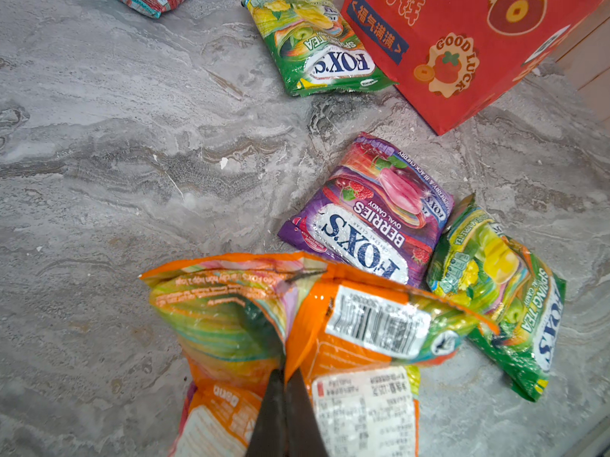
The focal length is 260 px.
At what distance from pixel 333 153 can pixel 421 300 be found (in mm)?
218

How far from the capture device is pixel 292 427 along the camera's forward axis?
0.065 metres

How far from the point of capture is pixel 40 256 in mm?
178

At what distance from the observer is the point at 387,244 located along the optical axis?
9.15 inches

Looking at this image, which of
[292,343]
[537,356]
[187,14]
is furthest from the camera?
[187,14]

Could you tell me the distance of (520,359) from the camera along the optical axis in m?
0.239

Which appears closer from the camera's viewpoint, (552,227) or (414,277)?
(414,277)

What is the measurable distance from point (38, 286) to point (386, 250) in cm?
27.4

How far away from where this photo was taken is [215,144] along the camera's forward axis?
25.3cm

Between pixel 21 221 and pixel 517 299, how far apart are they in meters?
0.422

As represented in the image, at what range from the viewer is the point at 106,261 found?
0.190 metres

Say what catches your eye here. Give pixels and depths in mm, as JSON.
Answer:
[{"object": "orange pouch", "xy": [361, 316], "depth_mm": 93}, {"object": "Spring Tea pouch", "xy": [500, 285], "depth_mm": 247}]

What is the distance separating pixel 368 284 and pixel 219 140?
218 mm

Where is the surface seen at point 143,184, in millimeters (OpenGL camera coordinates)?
(-145, 36, -219)

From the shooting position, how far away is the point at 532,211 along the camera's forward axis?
0.347 metres

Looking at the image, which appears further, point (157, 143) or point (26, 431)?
point (157, 143)

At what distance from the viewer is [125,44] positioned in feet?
0.865

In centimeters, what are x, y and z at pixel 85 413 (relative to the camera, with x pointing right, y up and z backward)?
(-14.7, -11.6, -15.6)
